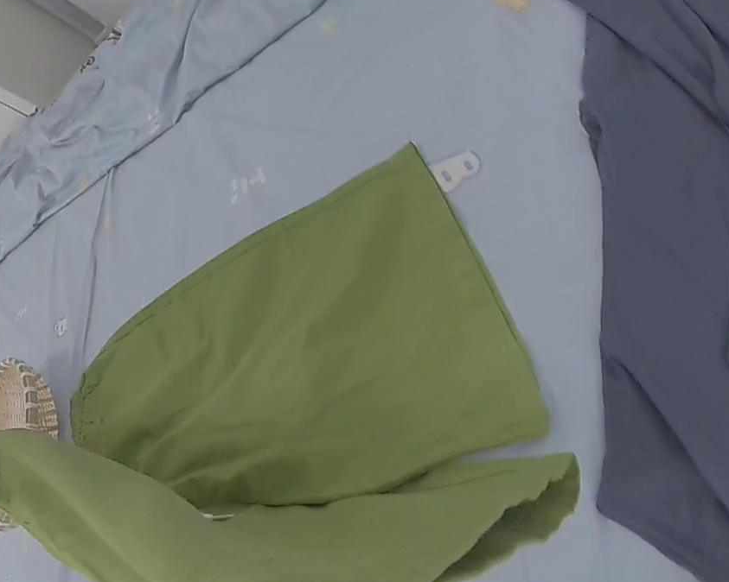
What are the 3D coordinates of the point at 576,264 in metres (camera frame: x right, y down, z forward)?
(0.146, -0.021, 0.317)

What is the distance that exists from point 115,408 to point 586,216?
490 mm

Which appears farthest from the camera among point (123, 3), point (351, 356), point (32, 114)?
point (123, 3)

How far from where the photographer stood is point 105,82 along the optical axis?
2.427ft

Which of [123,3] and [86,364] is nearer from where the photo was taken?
[86,364]

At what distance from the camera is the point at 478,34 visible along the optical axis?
424 mm

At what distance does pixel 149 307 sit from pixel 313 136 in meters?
0.271

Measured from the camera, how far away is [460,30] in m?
0.435

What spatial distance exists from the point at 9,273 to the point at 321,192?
86.4 cm

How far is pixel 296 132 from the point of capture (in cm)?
49.1

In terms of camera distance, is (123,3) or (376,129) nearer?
(376,129)

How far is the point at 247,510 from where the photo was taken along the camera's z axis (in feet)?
0.987

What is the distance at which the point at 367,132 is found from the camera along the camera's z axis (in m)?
0.443

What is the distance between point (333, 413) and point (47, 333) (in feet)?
1.930

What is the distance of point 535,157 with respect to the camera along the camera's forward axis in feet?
1.174

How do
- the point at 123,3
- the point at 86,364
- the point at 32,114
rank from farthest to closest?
the point at 123,3 → the point at 32,114 → the point at 86,364

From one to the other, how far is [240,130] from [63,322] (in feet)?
1.354

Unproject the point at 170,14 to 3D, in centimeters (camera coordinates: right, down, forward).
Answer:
(-28.1, -47.7, 65.5)

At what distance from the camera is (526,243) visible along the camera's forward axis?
33.8 cm

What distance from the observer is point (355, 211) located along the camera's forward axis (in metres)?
0.408

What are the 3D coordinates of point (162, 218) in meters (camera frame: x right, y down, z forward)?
(-0.262, -0.105, 0.559)

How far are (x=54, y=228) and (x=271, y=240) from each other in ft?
1.975

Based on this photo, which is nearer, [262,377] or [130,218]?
[262,377]
